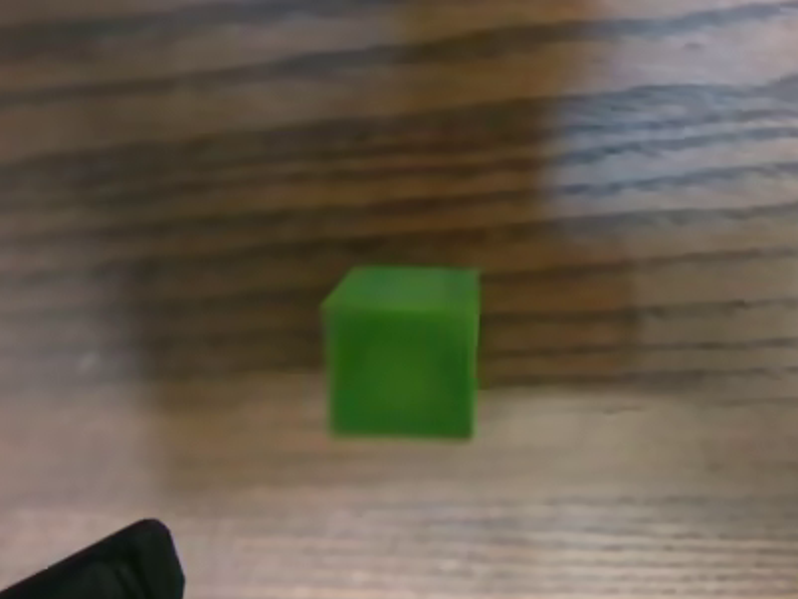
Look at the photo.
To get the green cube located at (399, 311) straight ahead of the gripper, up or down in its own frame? Up
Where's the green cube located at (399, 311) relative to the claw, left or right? Left
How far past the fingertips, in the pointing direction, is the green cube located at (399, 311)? 1.1 in
